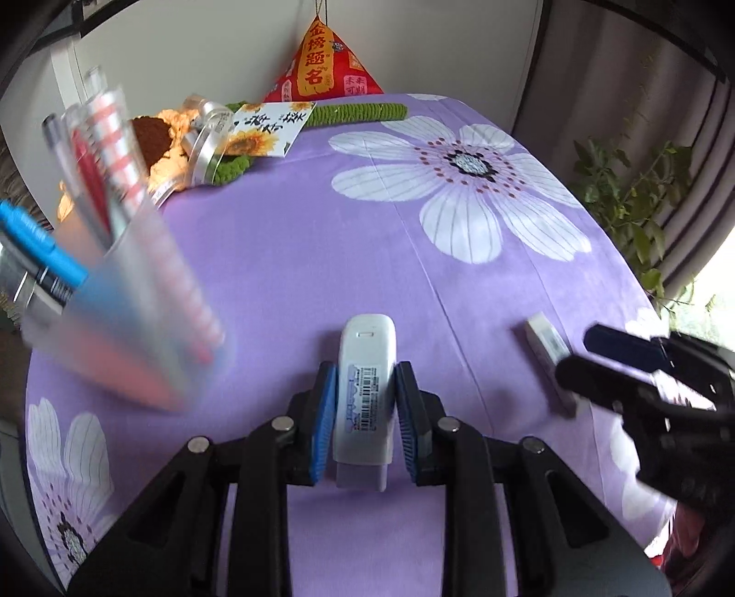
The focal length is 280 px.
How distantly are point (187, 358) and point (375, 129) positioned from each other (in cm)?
28.0

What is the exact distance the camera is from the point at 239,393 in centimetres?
12.3

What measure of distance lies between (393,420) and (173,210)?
23.9 centimetres

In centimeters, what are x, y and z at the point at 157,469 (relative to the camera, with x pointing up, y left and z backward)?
(-8.8, 10.9, -9.4)

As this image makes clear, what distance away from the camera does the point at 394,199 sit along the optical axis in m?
0.200

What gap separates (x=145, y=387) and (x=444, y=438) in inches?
4.40

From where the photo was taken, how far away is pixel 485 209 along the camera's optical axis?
0.648ft

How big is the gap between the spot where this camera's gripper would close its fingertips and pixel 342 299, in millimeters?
44

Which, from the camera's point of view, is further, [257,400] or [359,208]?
[359,208]

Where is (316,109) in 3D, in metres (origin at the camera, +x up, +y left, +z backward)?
(0.202, 0.056, -0.245)

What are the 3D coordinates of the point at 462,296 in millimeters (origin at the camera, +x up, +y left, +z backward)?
(2, -53, -156)

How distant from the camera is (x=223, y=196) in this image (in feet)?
0.661

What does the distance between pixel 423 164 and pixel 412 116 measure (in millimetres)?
118

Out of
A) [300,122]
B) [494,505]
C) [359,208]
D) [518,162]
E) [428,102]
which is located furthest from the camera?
[428,102]

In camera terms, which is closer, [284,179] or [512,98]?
[284,179]

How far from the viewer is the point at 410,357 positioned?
13.7 cm

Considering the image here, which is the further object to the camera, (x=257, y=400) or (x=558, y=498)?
(x=257, y=400)

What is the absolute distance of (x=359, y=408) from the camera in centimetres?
10.5

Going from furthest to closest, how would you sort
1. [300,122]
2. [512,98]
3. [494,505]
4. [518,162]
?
[512,98], [518,162], [300,122], [494,505]

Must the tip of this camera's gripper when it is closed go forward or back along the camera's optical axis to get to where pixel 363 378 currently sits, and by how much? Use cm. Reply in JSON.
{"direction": "back", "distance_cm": 2.0}

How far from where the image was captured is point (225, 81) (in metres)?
0.369

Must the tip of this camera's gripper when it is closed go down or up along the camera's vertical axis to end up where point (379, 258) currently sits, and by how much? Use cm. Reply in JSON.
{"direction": "up", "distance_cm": 6.0}

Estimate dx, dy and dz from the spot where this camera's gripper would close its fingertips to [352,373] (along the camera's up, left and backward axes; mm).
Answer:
(5, 7, 19)

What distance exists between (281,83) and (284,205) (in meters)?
0.332

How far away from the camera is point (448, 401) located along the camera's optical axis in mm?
125

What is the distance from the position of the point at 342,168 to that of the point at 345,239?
86 mm

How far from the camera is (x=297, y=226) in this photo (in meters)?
0.183
